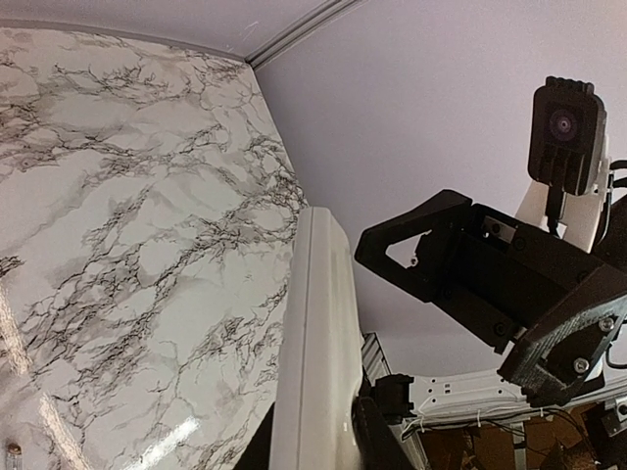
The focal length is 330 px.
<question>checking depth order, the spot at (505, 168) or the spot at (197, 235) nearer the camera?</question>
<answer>the spot at (197, 235)</answer>
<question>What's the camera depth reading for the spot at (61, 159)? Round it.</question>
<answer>approximately 0.29 m</answer>
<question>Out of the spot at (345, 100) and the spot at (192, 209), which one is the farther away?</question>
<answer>the spot at (345, 100)</answer>
